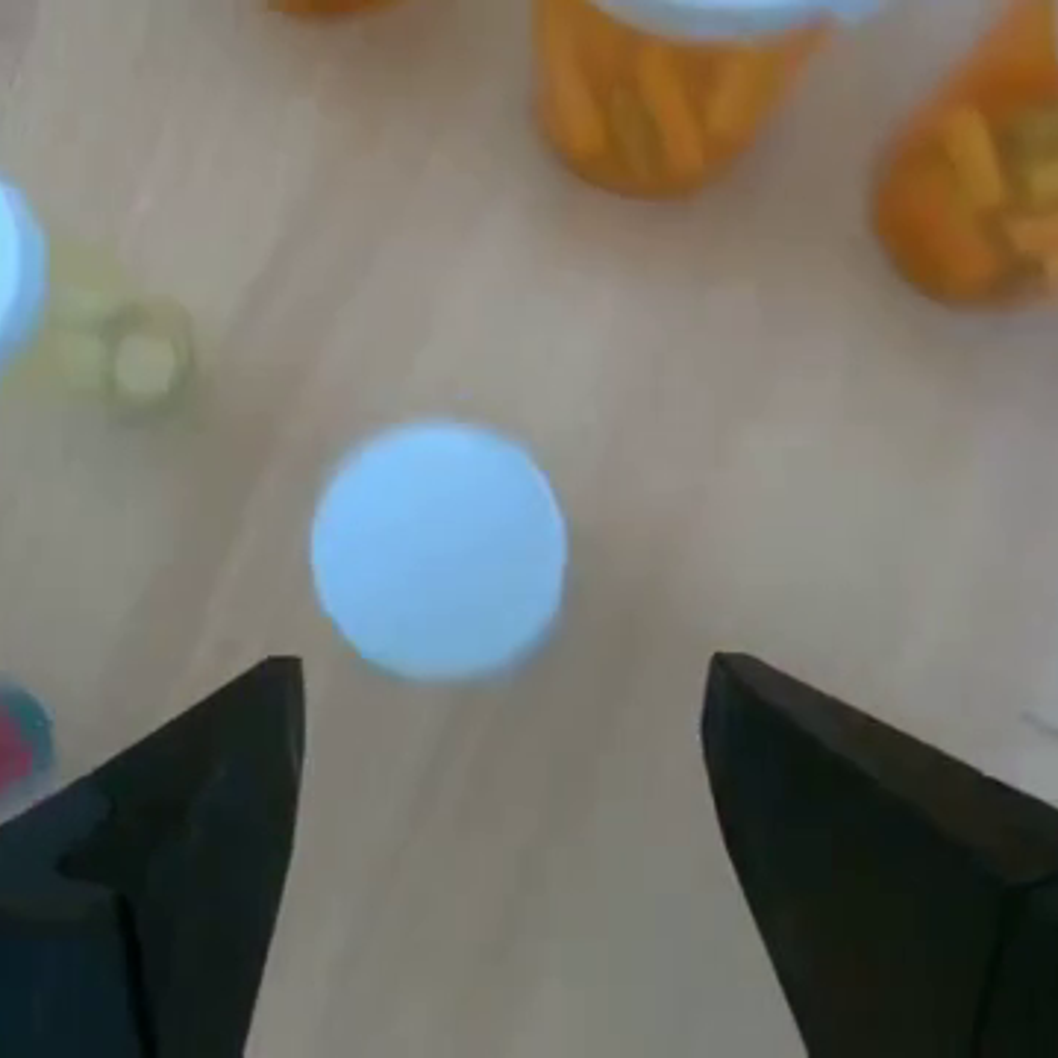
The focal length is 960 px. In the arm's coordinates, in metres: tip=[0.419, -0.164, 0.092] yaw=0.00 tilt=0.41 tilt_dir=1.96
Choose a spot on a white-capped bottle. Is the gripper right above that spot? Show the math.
White-capped bottle: at (439, 551)
Spot straight below the gripper: (530, 647)
Error right in the image: about -0.006 m
Error up in the image: about 0.016 m
Image right, in the arm's axes = (cos(yaw), sin(yaw)) = (cos(0.00), sin(0.00)) = (1.000, 0.000)
Image up, in the arm's axes = (-sin(yaw), cos(yaw)) = (0.000, 1.000)
Move = error right * image right + error up * image up = -0.006 * (1.000, 0.000) + 0.016 * (0.000, 1.000) = (-0.006, 0.016) m
Target = tip + move = (0.419, -0.164) + (-0.006, 0.016) = (0.413, -0.148) m
Length of the move = sqrt((-0.006)^2 + 0.016^2) = 0.017 m
Lined up (within 0.02 m)? 0.017 < 0.02, so yes
